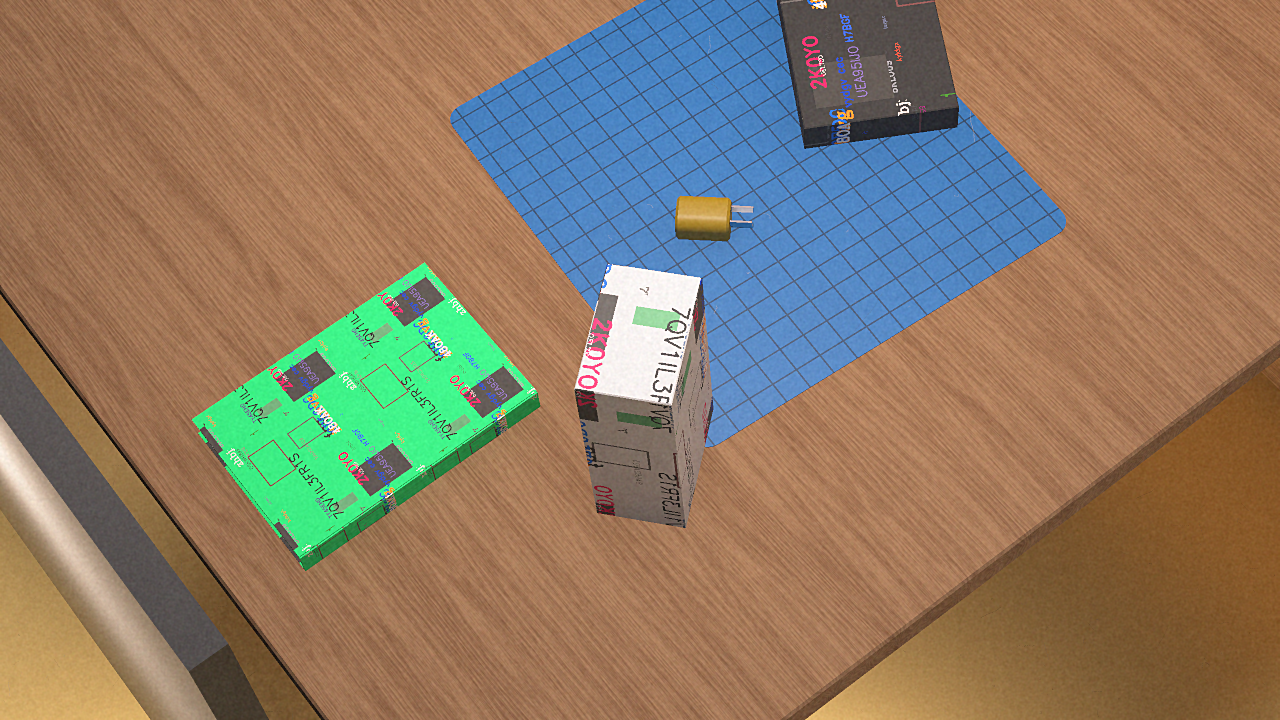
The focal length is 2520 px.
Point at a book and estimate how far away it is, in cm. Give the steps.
Location: (366, 415)
Opposite edges: (247, 496), (483, 330)
Span in the image = sqrt((483 - 247)^2 + (496 - 330)^2) = 289 px
True span: about 20.3 cm
Depth = focal length * true span / span in the image = 2520 * 20.3 / 289 = 177.0 cm
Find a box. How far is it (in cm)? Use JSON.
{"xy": [646, 394], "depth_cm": 157.1}
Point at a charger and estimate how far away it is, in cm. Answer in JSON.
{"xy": [707, 218], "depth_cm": 181.3}
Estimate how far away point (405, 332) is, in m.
1.789
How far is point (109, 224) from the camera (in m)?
1.877
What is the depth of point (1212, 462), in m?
2.443
